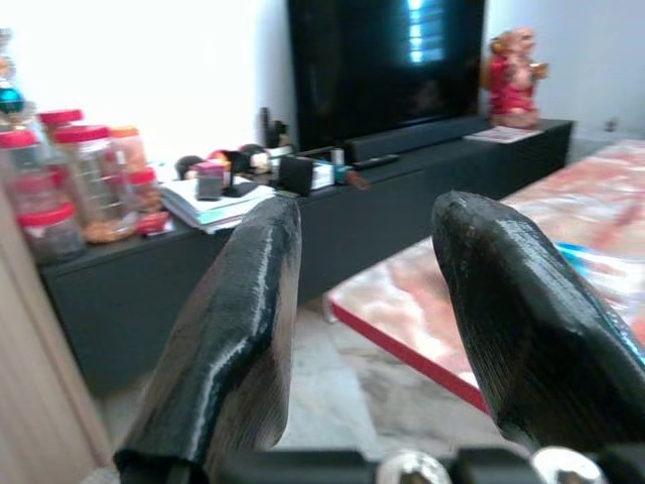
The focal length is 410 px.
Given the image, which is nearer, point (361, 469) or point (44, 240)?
point (361, 469)

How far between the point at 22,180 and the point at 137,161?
0.27 meters

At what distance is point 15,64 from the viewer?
1014 mm

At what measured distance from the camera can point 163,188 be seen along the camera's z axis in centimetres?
112.4

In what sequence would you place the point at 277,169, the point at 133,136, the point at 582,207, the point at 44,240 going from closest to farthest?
the point at 582,207 → the point at 44,240 → the point at 133,136 → the point at 277,169

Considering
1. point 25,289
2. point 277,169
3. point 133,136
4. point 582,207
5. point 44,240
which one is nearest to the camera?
point 582,207

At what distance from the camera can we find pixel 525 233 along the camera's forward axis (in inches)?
2.72

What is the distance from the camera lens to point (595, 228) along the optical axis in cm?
47.8

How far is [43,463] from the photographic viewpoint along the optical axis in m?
0.80

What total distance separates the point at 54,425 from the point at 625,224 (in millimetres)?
1003

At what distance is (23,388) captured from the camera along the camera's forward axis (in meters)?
0.73

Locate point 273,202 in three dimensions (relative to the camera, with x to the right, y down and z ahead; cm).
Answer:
(-1.0, -0.7, 8.7)

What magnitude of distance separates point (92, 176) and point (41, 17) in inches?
17.92

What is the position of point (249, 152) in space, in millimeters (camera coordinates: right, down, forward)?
(-234, -277, 1359)

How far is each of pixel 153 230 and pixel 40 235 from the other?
0.22 metres

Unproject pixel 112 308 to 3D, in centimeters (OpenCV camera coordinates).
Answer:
(-46.6, 16.2, 91.5)

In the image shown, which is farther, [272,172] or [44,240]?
[272,172]

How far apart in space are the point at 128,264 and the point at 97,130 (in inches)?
11.83

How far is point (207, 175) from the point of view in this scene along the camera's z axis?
1.02 meters

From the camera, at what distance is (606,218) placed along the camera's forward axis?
19.75 inches

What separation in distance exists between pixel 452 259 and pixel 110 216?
1.02m

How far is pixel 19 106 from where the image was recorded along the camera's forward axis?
102.7 cm

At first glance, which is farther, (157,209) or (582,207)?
(157,209)
